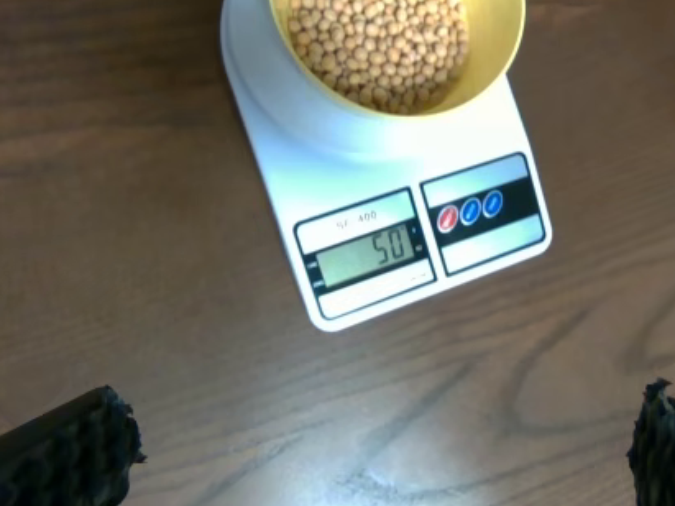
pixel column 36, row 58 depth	11.4 in
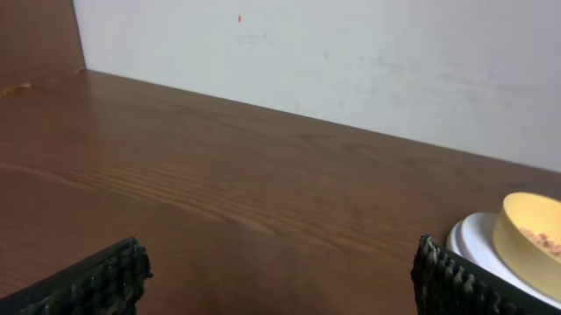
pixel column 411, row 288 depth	11.3 in
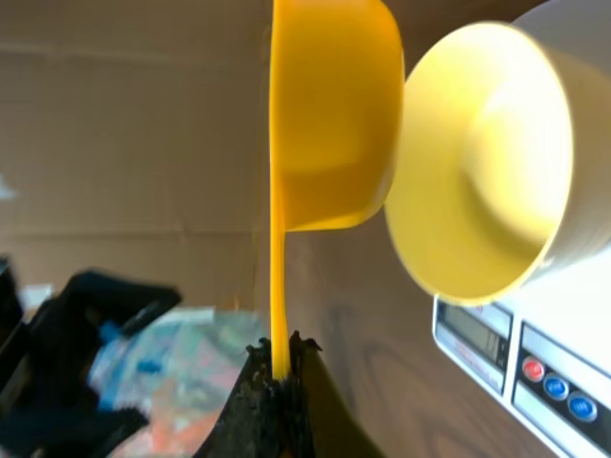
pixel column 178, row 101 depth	34.6 in
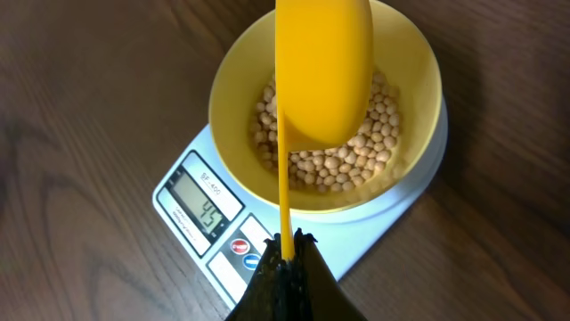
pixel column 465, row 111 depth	8.0 in
